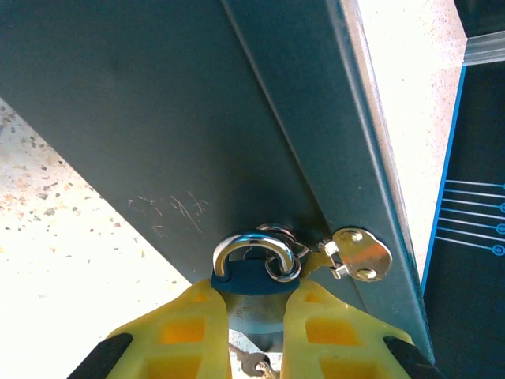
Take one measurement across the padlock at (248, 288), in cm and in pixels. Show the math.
True span: about 2.2 cm
Endpoints: (211, 285), (291, 293)
Span in pixels = sqrt((291 - 211)^2 + (293 - 285)^2) = 80 px
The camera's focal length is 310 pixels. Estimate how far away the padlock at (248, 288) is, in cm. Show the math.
Depth = focal length * true span / span in pixels = 310 * 2.2 / 80 = 8.5 cm
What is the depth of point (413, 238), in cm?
47.1
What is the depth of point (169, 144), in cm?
7.0
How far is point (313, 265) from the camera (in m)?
0.09
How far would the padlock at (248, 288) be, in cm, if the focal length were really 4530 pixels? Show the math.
Depth = focal length * true span / span in pixels = 4530 * 2.2 / 80 = 124.6 cm
